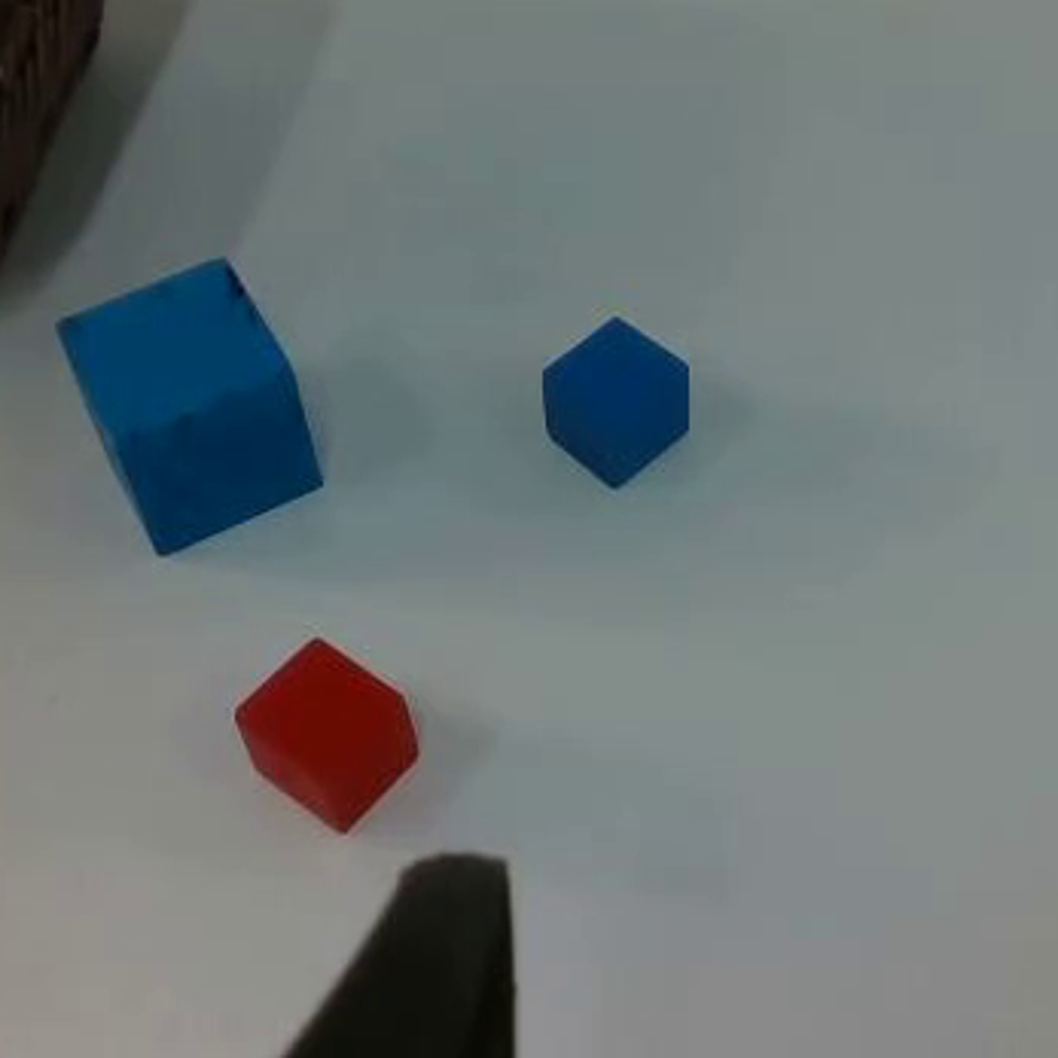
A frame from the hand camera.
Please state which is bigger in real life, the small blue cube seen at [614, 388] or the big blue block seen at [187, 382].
the big blue block
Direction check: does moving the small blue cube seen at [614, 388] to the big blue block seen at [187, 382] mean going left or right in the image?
left
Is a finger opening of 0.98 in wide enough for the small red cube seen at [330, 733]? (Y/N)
N
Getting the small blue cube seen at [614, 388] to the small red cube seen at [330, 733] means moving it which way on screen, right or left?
left
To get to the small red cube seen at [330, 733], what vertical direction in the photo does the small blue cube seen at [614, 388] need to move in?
down
